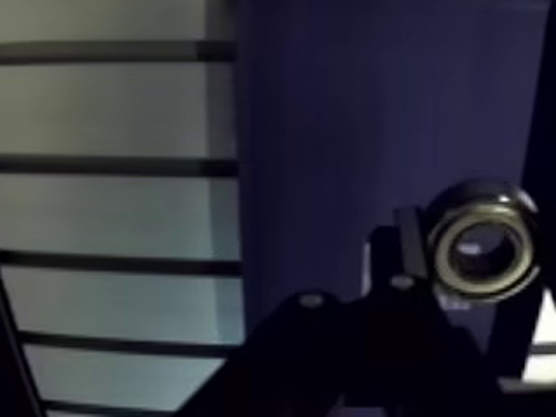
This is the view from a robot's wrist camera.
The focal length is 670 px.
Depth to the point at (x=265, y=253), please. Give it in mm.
284
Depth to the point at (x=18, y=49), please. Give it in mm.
261
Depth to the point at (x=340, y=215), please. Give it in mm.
275
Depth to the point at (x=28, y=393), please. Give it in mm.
347
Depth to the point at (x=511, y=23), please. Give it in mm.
232
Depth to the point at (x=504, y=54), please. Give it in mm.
238
